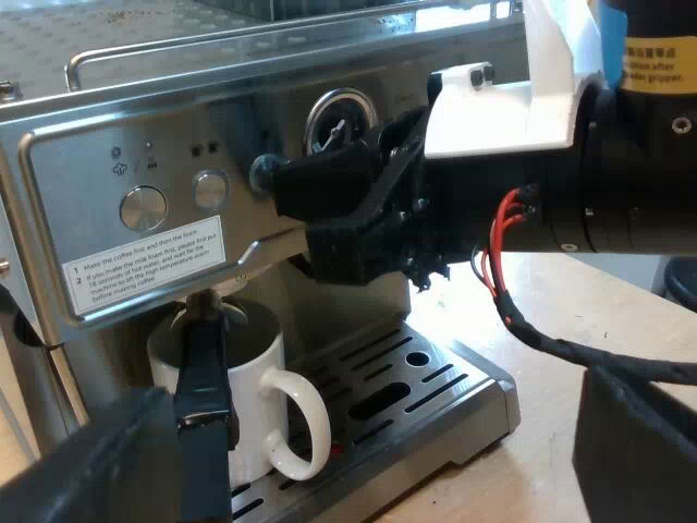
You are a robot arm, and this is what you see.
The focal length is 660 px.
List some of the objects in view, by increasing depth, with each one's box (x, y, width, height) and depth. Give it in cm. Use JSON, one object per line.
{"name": "silver espresso machine", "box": [0, 0, 527, 522], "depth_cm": 25.6}
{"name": "white mug", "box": [147, 300, 184, 187], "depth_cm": 38.4}

